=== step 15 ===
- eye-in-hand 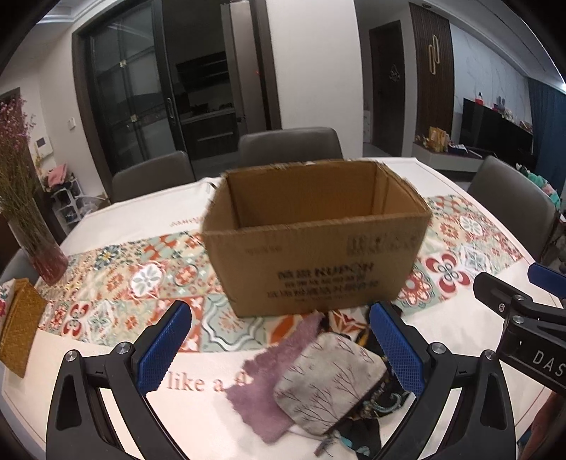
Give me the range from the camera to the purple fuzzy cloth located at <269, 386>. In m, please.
0.201
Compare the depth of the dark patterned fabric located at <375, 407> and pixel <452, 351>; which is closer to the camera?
dark patterned fabric located at <375, 407>
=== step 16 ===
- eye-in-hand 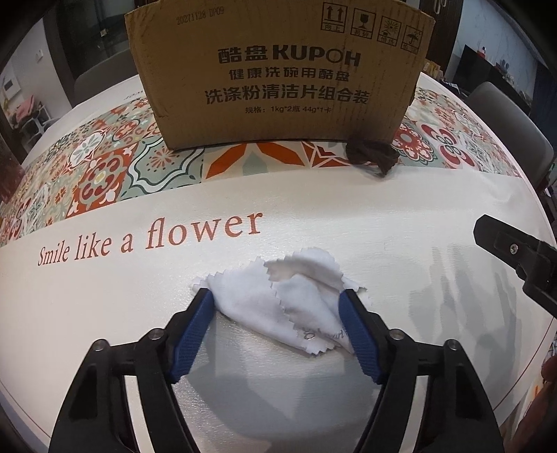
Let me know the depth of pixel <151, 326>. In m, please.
0.112
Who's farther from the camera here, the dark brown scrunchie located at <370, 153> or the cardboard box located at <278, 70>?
dark brown scrunchie
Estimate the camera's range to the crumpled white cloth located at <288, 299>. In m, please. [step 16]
0.109
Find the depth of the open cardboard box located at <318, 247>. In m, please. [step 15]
0.199
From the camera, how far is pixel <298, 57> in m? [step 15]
1.019
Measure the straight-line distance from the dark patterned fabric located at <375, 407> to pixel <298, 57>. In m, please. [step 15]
1.585
